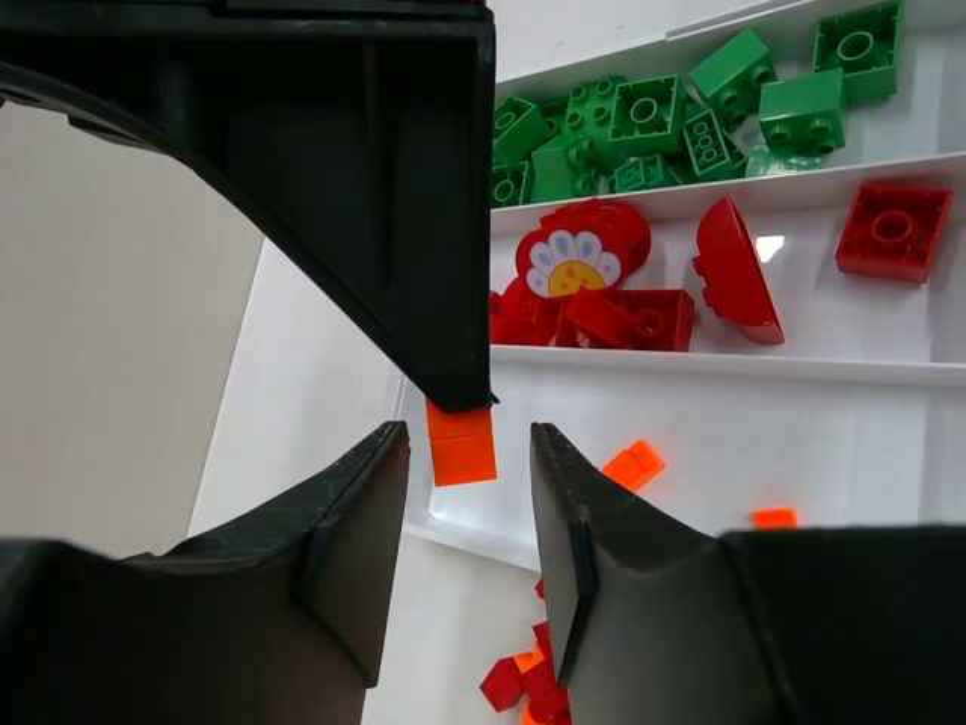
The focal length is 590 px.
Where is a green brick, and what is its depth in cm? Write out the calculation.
Pixel: (856, 41)
Edge pixels: (816, 48), (898, 54)
Apparent size = √((898 - 816)² + (54 - 48)²) = 82 px
Physical size ≈ 3.3 cm
Distance = focal length · physical size / apparent size = 590 · 3.3 / 82 = 23.7 cm
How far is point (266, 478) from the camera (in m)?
0.47
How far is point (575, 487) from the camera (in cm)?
9.9
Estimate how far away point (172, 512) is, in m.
0.51
